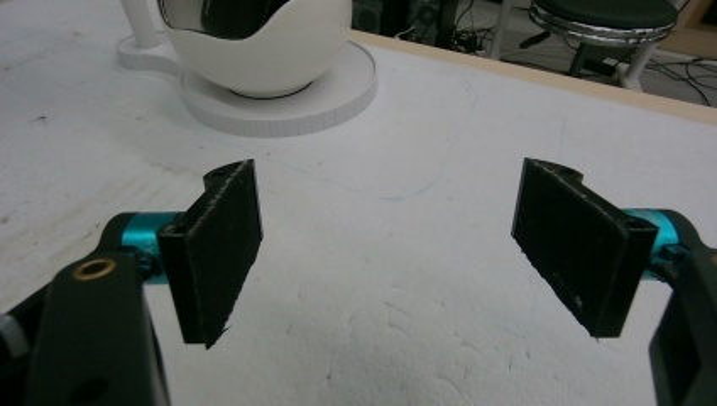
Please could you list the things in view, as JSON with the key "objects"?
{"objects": ["black gripper jaws with teal parts", "white tabletop", "rounded white object with a dark opening", "round white base", "stool with a dark seat", "cables on the floor"]}
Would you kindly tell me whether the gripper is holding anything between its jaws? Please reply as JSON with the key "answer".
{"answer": "no"}
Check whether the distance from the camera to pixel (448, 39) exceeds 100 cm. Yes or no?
Yes.
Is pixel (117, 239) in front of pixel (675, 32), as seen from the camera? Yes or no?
Yes.
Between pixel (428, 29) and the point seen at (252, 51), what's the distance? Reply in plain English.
Estimated: 155.4 cm.
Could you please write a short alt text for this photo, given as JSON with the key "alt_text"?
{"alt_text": "An open black gripper above a scuffed white tabletop, with a rounded white object on a round base behind it and a stool in the background"}
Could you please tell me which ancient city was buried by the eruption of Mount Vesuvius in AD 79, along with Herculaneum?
Pompeii was buried by that eruption along with Herculaneum.
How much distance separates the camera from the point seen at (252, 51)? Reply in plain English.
Around 22.9 cm.
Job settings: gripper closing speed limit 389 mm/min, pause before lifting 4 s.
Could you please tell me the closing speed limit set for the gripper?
389 mm/min
